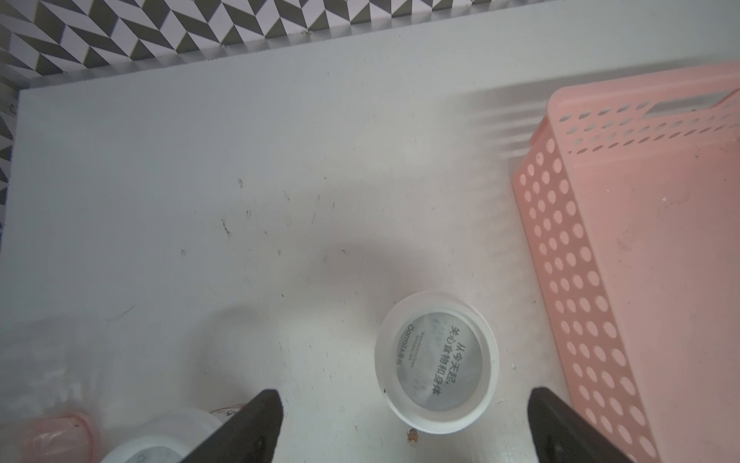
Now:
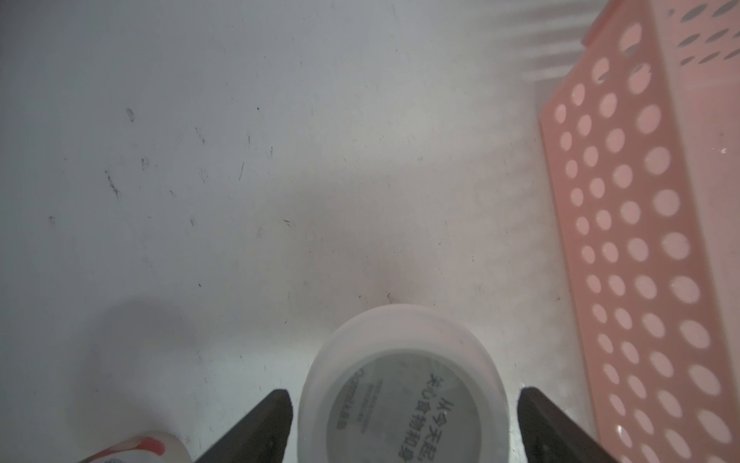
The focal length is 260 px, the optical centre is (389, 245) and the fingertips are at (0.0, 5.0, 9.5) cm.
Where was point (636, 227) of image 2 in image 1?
[568, 246]
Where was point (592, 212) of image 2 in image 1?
[546, 240]
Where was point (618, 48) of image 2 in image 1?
[546, 148]
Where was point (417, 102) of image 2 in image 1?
[430, 172]
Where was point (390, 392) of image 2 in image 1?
[428, 339]
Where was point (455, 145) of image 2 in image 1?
[456, 199]
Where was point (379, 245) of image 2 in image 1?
[407, 266]
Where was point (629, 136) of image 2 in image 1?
[557, 194]
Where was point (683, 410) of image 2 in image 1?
[606, 354]
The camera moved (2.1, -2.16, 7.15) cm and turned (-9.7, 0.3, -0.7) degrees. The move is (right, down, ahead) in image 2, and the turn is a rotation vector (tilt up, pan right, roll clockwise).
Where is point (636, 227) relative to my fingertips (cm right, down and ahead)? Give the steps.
Same point in image 1: (568, 246)
Lens distortion: small
Without the rotation = (568, 246) rotated by (9.7, -0.3, 0.7) degrees = (569, 204)
Disparity in x = 569 - 636 = -67 px
Pixels from centre = 569 - 389 = 180 px
Depth = (focal length · move right - pixels from centre · move ahead) / disparity = (260 · 2.1 - 180 · 7.15) / (-67) = (546 - 1287) / (-67) = -741 / (-67) = 11.1 cm
Right of the camera = (x - centre x) · depth / focal length = (636 - 389) · 11.1 / 260 = 10.5 cm
Down from the camera = (y - centre y) · depth / focal length = (227 - 245) · 11.1 / 260 = -0.8 cm
From the fingertips = (right, down, depth) - fingertips = (10.5, -0.8, 11.1) - (0.0, 5.0, 9.5) = (10.5, -5.8, 1.6) cm
Between the fingers? no
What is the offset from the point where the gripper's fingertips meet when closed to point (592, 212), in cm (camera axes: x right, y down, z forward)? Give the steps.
Same point in image 1: (546, 240)
Lens distortion: small
Without the rotation = (546, 240) rotated by (9.7, -0.3, 0.7) degrees = (547, 197)
Disparity in x = 547 - 592 = -45 px
Pixels from centre = 547 - 389 = 158 px
Depth = (focal length · move right - pixels from centre · move ahead) / disparity = (260 · 2.1 - 158 · 7.15) / (-45) = (546 - 1129.7) / (-45) = -583.7 / (-45) = 13.0 cm
Right of the camera = (x - centre x) · depth / focal length = (592 - 389) · 13.0 / 260 = 10.2 cm
Down from the camera = (y - centre y) · depth / focal length = (212 - 245) · 13.0 / 260 = -1.6 cm
From the fingertips = (right, down, depth) - fingertips = (10.2, -1.6, 13.0) - (0.0, 5.0, 9.5) = (10.2, -6.6, 3.5) cm
Between the fingers? no
